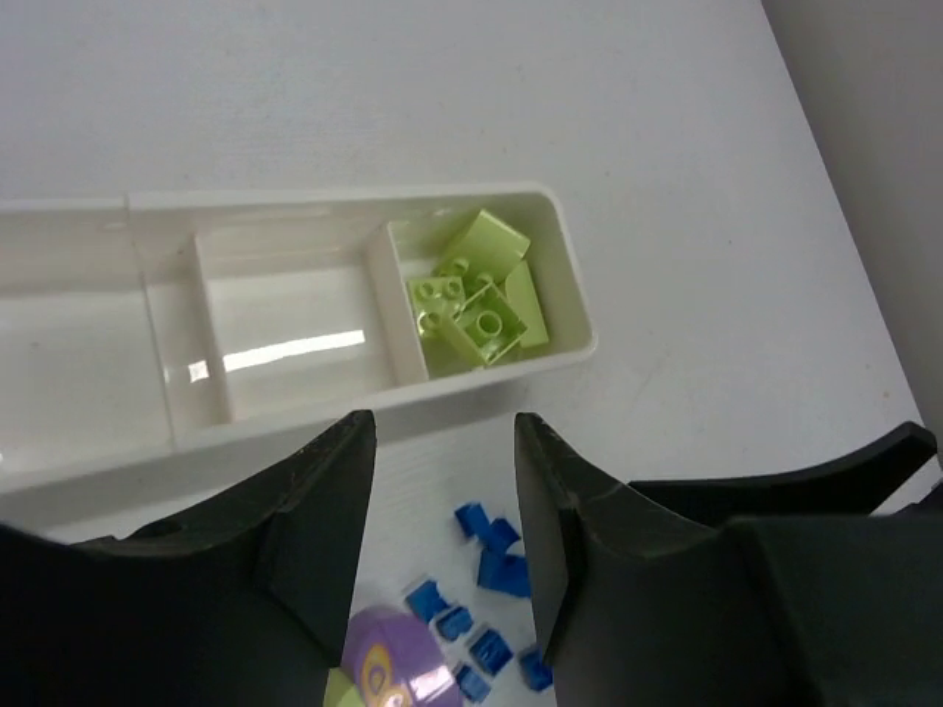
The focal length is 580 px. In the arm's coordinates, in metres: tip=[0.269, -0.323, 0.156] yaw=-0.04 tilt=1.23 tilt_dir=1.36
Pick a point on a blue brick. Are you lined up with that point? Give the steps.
Blue brick: pixel (489, 651)
Spot straight below the gripper: (330, 478)
Gap right in the picture ≈ 0.084 m
Gap up in the picture ≈ -0.083 m
Picture right, in the arm's axes = (cos(yaw), sin(yaw)) = (cos(-0.04), sin(-0.04)) = (0.999, -0.040)
Picture up, in the arm's axes = (-sin(yaw), cos(yaw)) = (0.040, 0.999)
Move = gap right · picture right + gap up · picture up = 0.084 · (0.999, -0.040) + (-0.083) · (0.040, 0.999) = (0.081, -0.086) m
Target = tip + move = (0.269, -0.323) + (0.081, -0.086) = (0.350, -0.409) m
Length of the move = √(0.081² + (-0.086)²) = 0.118 m
Lined up (within 0.02 m)? 0.118 ≥ 0.02, so no
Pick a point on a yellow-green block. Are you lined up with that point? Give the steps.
Yellow-green block: pixel (519, 286)
Spot straight below the gripper: (330, 478)
Gap right in the picture ≈ 0.086 m
Gap up in the picture ≈ 0.103 m
Picture right, in the arm's axes = (cos(yaw), sin(yaw)) = (cos(-0.04), sin(-0.04)) = (0.999, -0.040)
Picture up, in the arm's axes = (-sin(yaw), cos(yaw)) = (0.040, 0.999)
Move = gap right · picture right + gap up · picture up = 0.086 · (0.999, -0.040) + 0.103 · (0.040, 0.999) = (0.090, 0.099) m
Target = tip + move = (0.269, -0.323) + (0.090, 0.099) = (0.359, -0.224) m
Length of the move = √(0.090² + 0.099²) = 0.134 m
Lined up (within 0.02 m)? 0.134 ≥ 0.02, so no
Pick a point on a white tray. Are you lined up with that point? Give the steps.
White tray: pixel (174, 323)
Spot straight below the gripper: (330, 478)
Gap right in the picture ≈ -0.078 m
Gap up in the picture ≈ 0.066 m
Picture right, in the arm's axes = (cos(yaw), sin(yaw)) = (cos(-0.04), sin(-0.04)) = (0.999, -0.040)
Picture up, in the arm's axes = (-sin(yaw), cos(yaw)) = (0.040, 0.999)
Move = gap right · picture right + gap up · picture up = -0.078 · (0.999, -0.040) + 0.066 · (0.040, 0.999) = (-0.075, 0.069) m
Target = tip + move = (0.269, -0.323) + (-0.075, 0.069) = (0.194, -0.254) m
Length of the move = √((-0.075)² + 0.069²) = 0.102 m
Lined up (within 0.02 m)? 0.102 ≥ 0.02, so no
